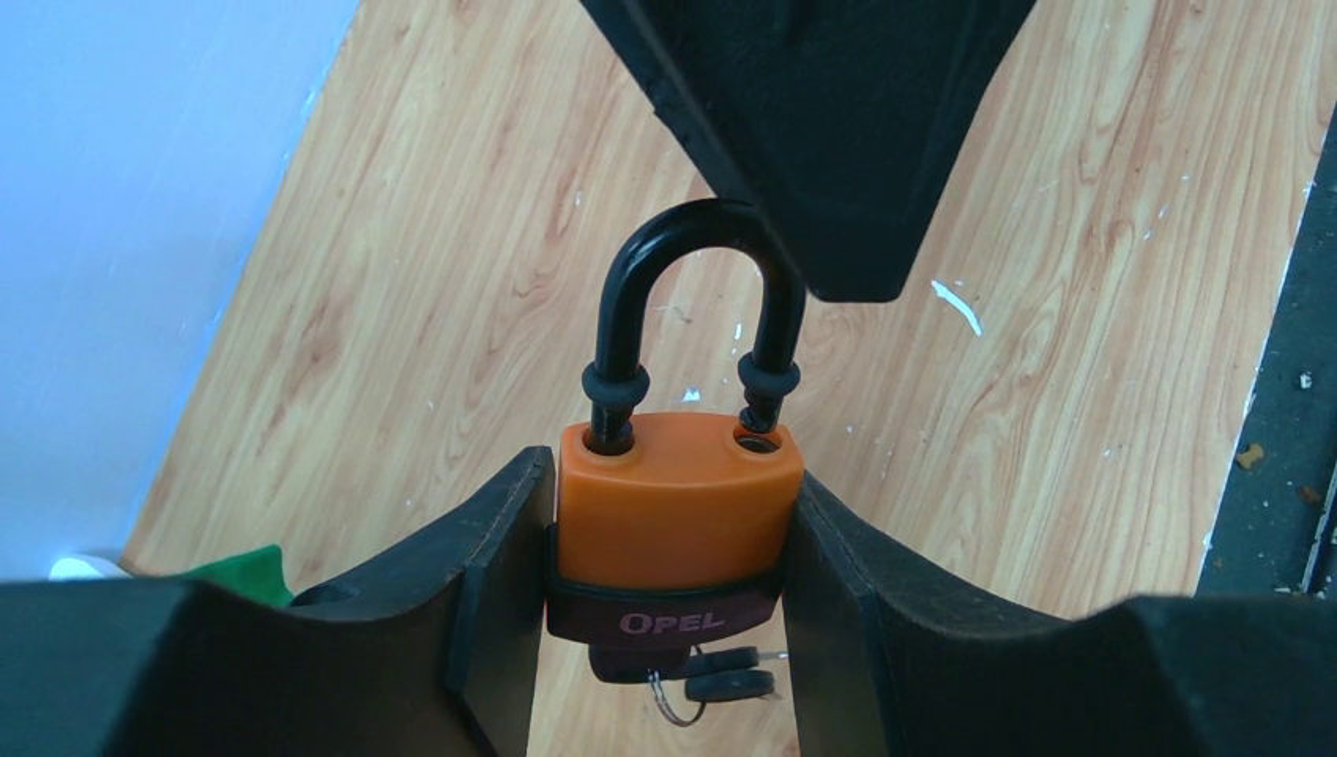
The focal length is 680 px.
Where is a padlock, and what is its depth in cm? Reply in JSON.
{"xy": [680, 481], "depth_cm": 10.9}
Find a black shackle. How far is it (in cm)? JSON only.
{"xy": [711, 221], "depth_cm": 9.2}
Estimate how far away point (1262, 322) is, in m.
0.252
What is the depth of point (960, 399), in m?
0.295
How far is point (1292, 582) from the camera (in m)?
0.234
